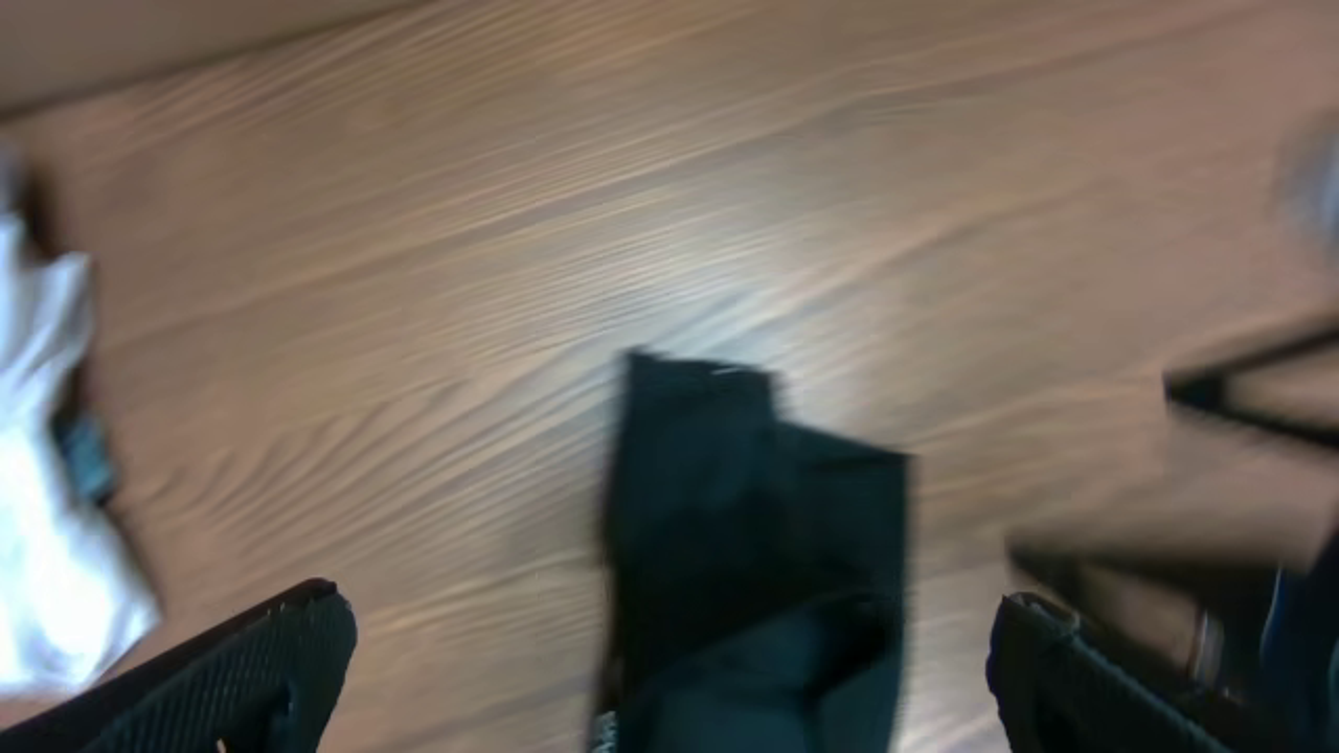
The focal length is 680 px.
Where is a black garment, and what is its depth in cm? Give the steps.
Pixel: (756, 515)
Endpoints: (608, 552), (902, 566)
Size in pixels = sqrt((902 - 608)^2 + (566 - 552)^2) = 294 px
True size: about 18.0 cm
Distance = focal length * true size / size in pixels = 680 * 18.0 / 294 = 41.6 cm
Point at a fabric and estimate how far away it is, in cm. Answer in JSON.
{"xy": [76, 599], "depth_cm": 36.8}
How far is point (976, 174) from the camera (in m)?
0.452
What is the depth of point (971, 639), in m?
0.413
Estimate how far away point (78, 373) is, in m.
0.419
